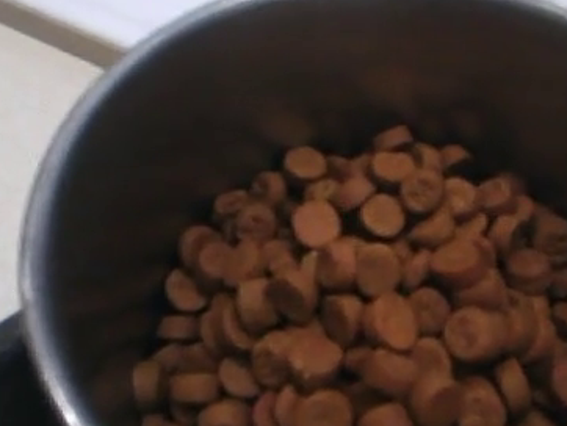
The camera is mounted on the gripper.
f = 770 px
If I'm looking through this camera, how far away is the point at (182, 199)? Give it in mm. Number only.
120
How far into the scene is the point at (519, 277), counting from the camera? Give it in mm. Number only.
115
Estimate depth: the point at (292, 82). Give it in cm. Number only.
11.9
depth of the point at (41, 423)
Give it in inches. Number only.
4.1
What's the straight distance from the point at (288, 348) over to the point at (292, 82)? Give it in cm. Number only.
4.0
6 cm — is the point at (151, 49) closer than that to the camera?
No
